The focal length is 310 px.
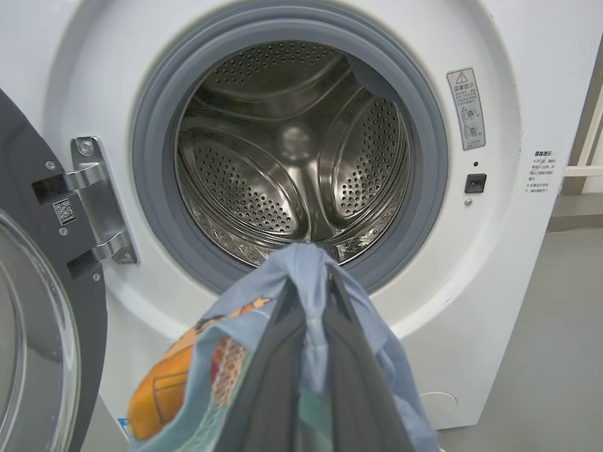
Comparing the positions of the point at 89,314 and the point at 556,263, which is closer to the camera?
the point at 89,314

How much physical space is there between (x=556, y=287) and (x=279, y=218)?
33.43 inches

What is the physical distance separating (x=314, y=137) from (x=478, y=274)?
40.6 cm

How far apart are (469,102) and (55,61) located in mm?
380

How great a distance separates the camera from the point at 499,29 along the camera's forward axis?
255mm

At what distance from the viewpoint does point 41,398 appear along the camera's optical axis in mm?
213

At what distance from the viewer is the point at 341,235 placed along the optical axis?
734 millimetres

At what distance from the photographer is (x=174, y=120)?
0.307 m

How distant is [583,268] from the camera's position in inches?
37.05

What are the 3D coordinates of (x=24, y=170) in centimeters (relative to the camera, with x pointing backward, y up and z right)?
(-23.8, 4.2, -21.0)

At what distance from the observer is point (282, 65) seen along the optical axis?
1.804 ft

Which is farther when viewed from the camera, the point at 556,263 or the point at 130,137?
the point at 556,263

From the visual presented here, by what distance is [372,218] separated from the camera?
71.3 centimetres

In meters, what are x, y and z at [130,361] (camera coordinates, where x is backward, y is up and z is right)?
(-0.400, -0.171, -0.214)

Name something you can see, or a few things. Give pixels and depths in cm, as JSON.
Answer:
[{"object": "metal hinge", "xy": [96, 200], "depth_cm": 32.1}, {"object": "grey-blue gasket", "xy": [423, 157], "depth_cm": 32.6}, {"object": "steel drum", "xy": [291, 157], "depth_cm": 65.2}]

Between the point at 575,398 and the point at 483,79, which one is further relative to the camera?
the point at 575,398

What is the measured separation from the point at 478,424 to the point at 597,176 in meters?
1.387

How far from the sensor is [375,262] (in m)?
0.393
